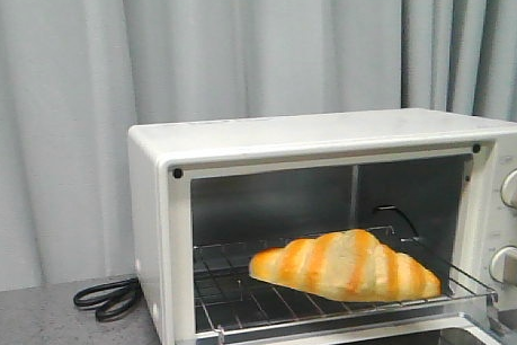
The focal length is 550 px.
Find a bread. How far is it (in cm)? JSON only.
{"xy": [345, 265], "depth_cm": 44.4}
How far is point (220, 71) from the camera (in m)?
0.704
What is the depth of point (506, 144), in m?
0.480
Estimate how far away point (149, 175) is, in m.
0.451
